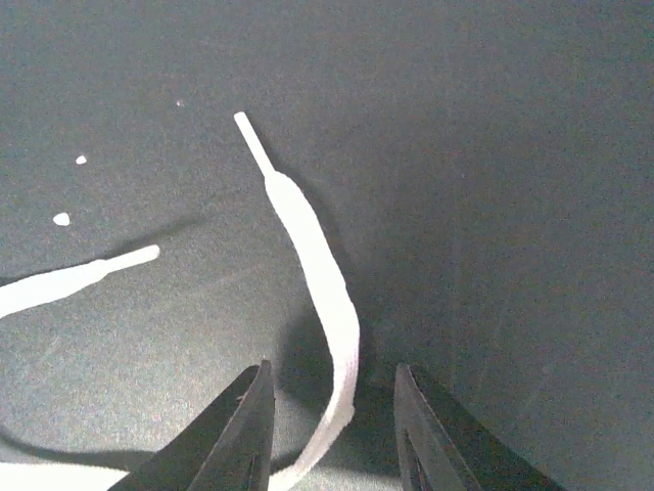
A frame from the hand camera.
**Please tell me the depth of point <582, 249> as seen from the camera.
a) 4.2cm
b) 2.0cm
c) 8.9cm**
c

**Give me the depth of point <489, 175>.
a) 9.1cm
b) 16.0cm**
a

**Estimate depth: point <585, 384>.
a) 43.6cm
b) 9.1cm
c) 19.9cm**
b

